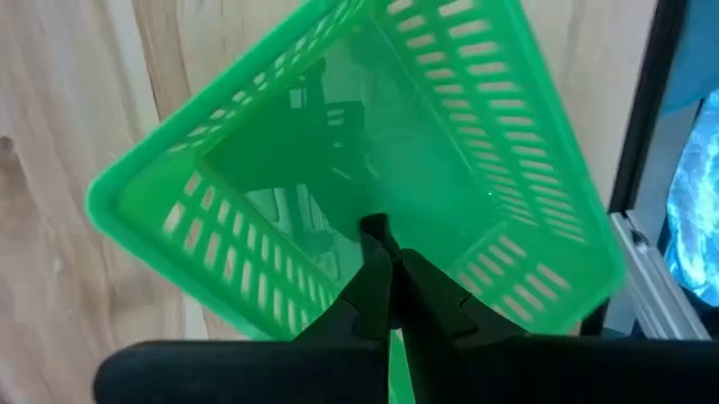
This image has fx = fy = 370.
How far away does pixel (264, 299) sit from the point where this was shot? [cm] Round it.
In camera coordinates, pixel (264, 299) has a depth of 11 cm.

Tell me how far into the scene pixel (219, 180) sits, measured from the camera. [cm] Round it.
Measured from the camera, pixel (219, 180) is 14 cm away.

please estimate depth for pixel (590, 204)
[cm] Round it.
Seen from the camera, pixel (590, 204) lies at a depth of 13 cm.

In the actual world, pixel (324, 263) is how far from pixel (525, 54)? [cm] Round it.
A string stretched from pixel (324, 263) to pixel (525, 54) would measure 11 cm.

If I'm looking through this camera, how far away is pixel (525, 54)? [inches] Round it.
The depth of pixel (525, 54) is 4 in.

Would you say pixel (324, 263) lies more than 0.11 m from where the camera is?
Yes.

